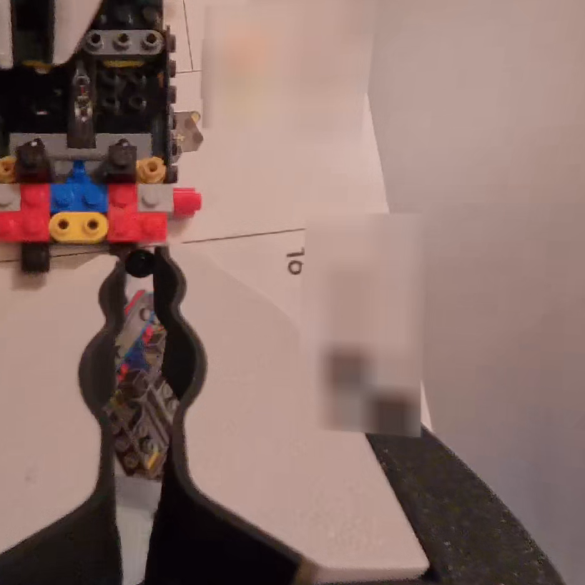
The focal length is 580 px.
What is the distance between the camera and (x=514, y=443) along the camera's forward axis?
18.4 cm

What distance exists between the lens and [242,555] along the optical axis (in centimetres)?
6.7

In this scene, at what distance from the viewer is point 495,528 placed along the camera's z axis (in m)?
0.075

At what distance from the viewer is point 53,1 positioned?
130 mm

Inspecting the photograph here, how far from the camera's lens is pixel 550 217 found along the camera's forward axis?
0.200 meters

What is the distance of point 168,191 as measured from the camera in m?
0.156

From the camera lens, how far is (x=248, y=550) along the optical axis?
6.7 cm

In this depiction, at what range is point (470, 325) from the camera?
0.188 meters

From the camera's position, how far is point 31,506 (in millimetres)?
64
